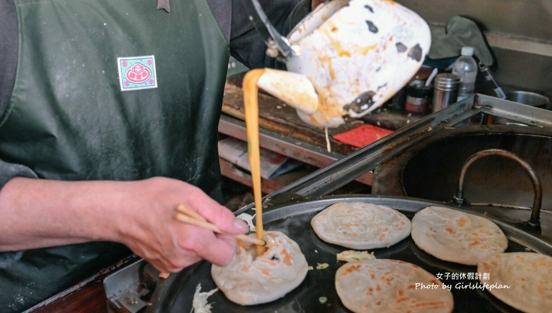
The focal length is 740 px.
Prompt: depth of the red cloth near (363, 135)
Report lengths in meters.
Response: 1.713 m.

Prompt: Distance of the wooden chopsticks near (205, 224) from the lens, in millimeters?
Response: 960 mm.

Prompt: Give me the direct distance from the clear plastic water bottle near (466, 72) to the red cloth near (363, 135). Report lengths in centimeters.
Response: 34.0 cm.

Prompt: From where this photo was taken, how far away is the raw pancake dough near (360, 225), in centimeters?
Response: 118.6 cm.

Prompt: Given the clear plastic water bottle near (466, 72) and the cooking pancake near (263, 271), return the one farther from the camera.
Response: The clear plastic water bottle.

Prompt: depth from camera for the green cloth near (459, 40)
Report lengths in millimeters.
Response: 1981 mm.

